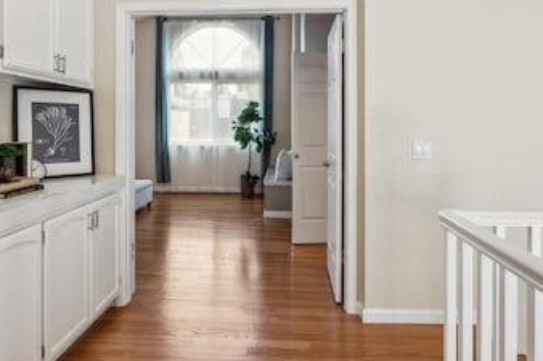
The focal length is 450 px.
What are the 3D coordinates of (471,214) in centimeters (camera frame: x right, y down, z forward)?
(79, 12, 182)

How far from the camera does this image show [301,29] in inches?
194

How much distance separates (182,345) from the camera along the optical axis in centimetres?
259

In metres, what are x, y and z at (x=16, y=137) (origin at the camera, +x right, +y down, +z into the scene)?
(-1.46, -0.26, 2.51)

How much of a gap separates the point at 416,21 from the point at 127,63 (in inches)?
75.8

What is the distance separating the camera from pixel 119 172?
9.86ft

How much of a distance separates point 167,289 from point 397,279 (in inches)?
63.1

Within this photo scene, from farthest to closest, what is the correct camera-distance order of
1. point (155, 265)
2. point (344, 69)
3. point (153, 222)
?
1. point (153, 222)
2. point (155, 265)
3. point (344, 69)

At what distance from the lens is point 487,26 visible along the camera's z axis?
2.70 metres

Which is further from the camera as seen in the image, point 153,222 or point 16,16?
point 153,222

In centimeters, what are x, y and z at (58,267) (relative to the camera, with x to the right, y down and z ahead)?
(-104, 41, 222)

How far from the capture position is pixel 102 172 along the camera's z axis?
303cm

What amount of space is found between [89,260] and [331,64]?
2.14 m

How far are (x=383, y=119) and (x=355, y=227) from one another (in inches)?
28.7

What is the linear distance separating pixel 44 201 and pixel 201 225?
10.6ft

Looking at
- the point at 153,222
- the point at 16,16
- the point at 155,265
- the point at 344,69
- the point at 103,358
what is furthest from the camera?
the point at 153,222

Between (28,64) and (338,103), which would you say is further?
(338,103)

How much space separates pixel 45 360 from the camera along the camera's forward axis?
7.02 feet

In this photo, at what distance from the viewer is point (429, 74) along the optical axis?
2.75 metres

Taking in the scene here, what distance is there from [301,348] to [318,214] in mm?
2064

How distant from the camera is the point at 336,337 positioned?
9.02 ft

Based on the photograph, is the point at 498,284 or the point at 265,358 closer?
the point at 498,284

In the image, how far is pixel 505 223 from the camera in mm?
1810
